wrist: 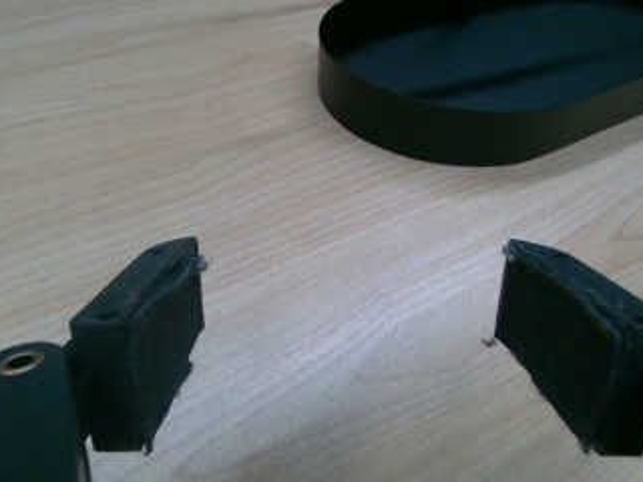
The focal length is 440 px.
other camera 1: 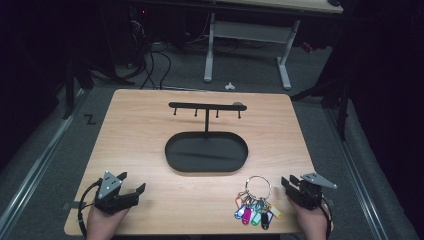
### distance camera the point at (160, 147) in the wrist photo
Maybe 217 mm.

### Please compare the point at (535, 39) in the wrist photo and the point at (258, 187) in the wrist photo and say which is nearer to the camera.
Pretty sure it's the point at (258, 187) in the wrist photo.

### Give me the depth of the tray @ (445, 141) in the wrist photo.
About 205 mm.

